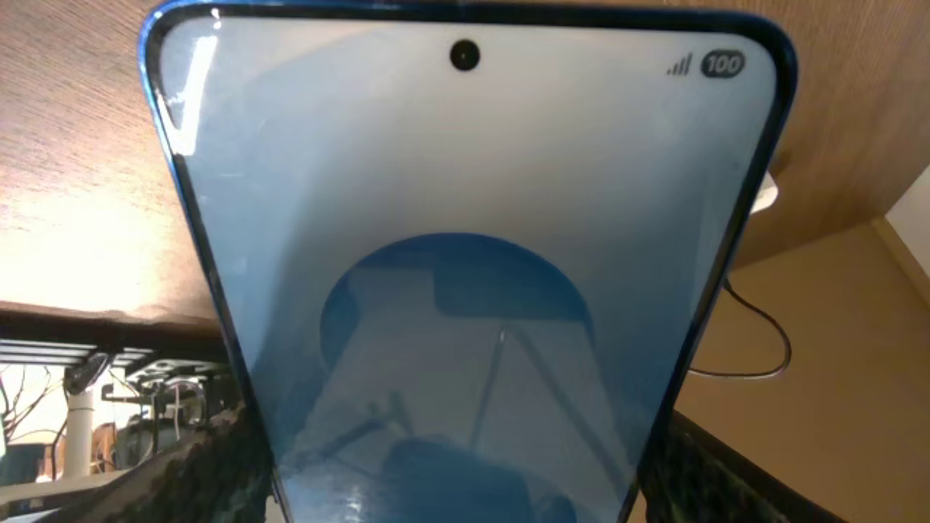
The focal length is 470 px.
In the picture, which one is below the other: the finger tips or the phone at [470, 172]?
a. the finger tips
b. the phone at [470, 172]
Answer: a
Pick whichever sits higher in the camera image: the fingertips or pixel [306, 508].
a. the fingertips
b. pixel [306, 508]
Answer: a
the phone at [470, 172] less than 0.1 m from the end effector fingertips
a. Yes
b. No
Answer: a
